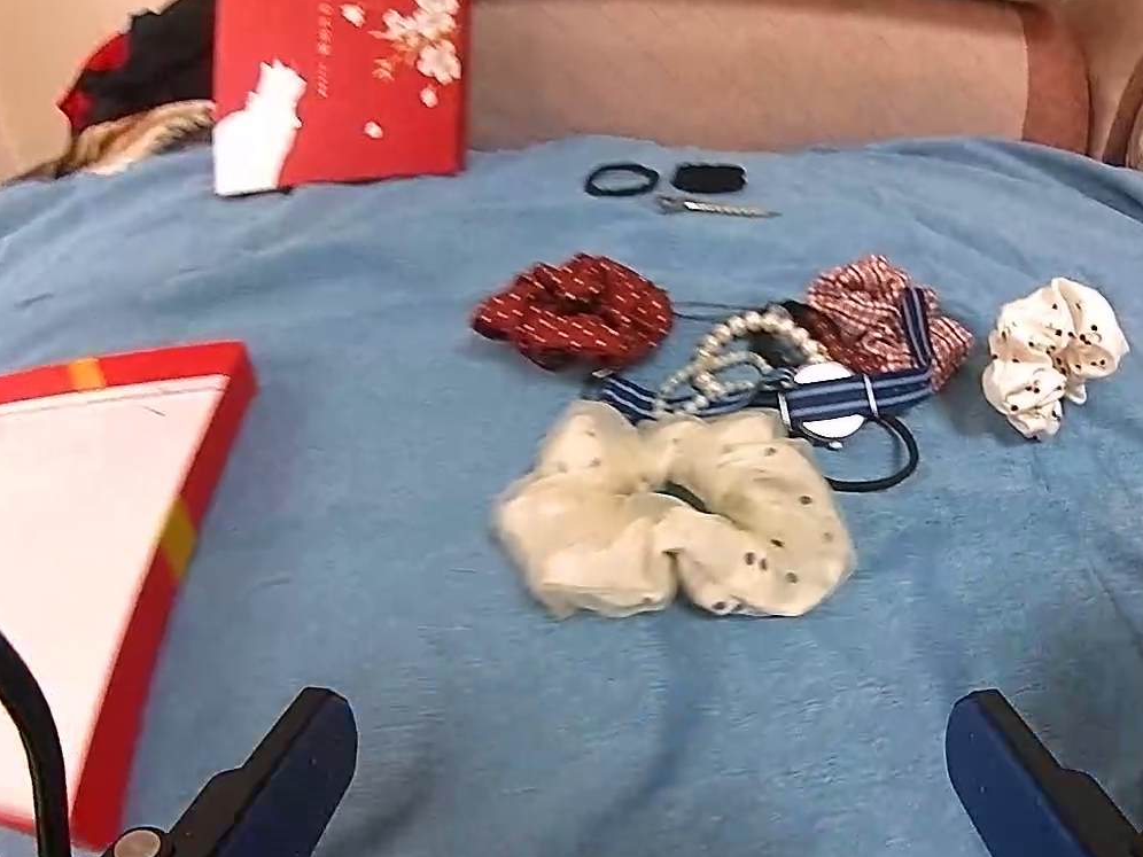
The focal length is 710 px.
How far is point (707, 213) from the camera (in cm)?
46.3
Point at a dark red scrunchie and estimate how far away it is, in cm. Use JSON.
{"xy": [572, 306], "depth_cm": 32.2}
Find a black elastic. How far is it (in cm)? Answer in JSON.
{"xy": [876, 461], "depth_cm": 31.9}
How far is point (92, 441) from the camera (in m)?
0.304
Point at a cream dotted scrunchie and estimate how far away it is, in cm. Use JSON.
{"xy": [675, 524], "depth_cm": 24.5}
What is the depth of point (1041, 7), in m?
0.524
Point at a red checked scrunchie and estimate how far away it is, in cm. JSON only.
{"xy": [870, 312], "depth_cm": 34.7}
